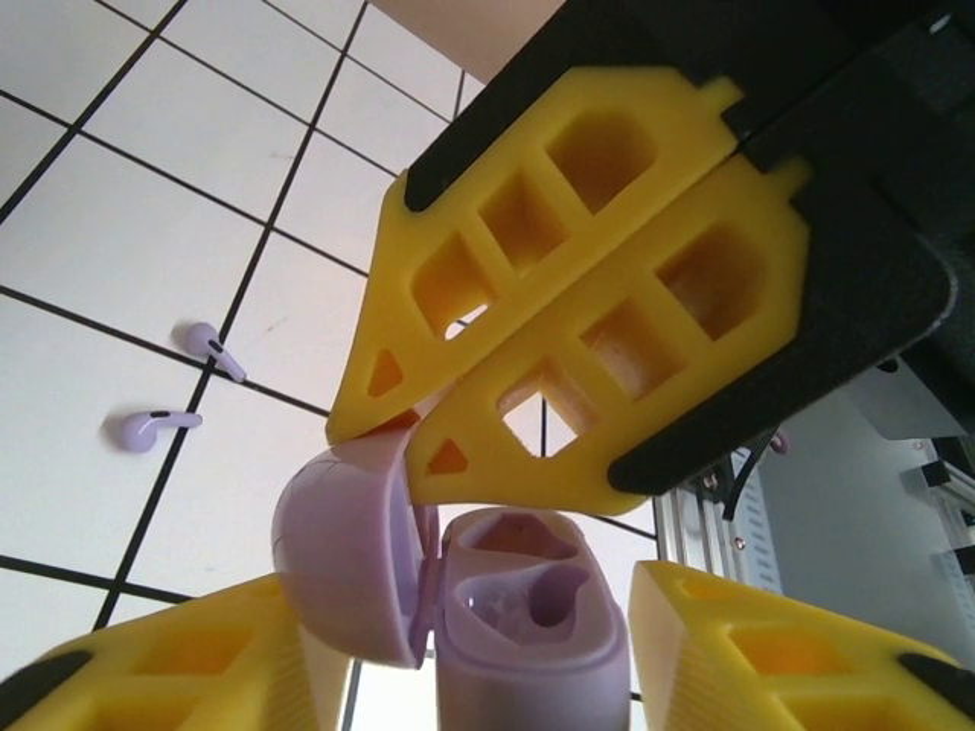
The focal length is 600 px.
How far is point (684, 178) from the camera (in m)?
0.065
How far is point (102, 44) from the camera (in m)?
0.329
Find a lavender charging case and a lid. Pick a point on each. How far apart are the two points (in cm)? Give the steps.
Lavender charging case: pixel (509, 593), depth ≈ 7.1 cm
Lid: pixel (354, 544), depth ≈ 6.1 cm
Offset in the image plane ≈ 1.8 cm
Depth offset = 7.1 - 6.1 = 1.0 cm
Straight-line distance = sqrt(offset in the image plane^2 + depth offset^2) = sqrt(1.8^2 + 1.0^2) = 2.1 cm
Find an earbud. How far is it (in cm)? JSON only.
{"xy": [204, 343], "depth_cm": 27.3}
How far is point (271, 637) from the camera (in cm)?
6.6
